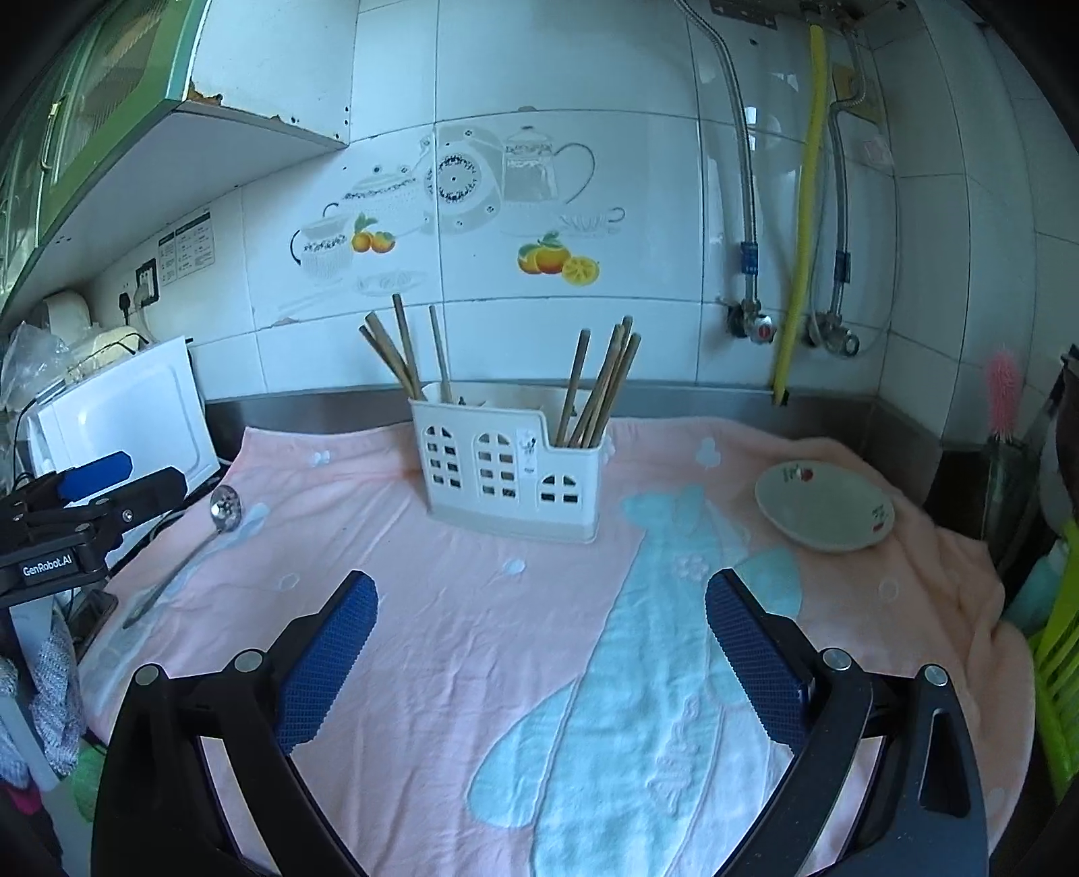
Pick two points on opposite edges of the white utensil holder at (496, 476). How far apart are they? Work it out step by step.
True span ~ 15.9 cm
Edges: (500, 535), (509, 384)
Apparent span = sqrt((509 - 500)**2 + (535 - 384)**2) = 151 px
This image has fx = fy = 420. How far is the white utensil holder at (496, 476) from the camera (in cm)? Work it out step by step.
Depth = focal length * true span / apparent span = 420 * 15.9 / 151 = 44.2 cm
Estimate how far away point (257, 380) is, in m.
0.57
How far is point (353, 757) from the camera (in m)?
0.21
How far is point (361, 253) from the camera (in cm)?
47.1
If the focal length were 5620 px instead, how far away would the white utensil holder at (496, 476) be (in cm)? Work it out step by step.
Depth = focal length * true span / apparent span = 5620 * 15.9 / 151 = 591.8 cm
